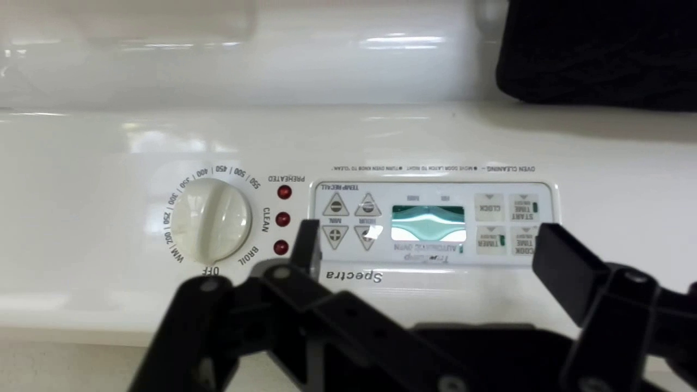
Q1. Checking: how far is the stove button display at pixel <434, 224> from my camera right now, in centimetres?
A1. Around 24.6 cm.

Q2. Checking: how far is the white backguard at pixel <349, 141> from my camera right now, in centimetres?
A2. Around 26.1 cm.

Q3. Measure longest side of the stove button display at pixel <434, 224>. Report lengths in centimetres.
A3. Around 4.4 cm.

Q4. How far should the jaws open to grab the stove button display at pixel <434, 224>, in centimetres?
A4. Around 2.2 cm.

